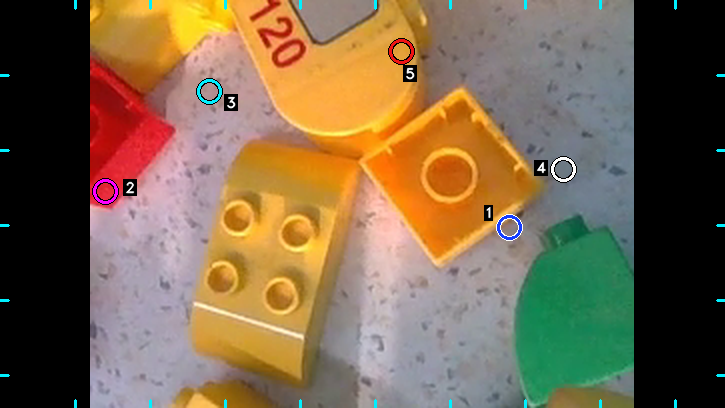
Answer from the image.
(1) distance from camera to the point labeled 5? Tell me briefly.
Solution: Somewhere near 18.9 cm.
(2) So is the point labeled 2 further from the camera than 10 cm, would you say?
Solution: yes
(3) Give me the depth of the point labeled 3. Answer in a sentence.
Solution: It's about 23.1 cm away.
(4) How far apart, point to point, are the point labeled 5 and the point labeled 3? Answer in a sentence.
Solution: I get 6.9 cm.
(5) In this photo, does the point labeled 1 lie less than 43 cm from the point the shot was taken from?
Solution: yes
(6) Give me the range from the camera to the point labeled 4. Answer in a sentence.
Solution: I'd say 21.1 cm.
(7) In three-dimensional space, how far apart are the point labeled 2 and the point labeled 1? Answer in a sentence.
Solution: They're about 11.0 cm apart.
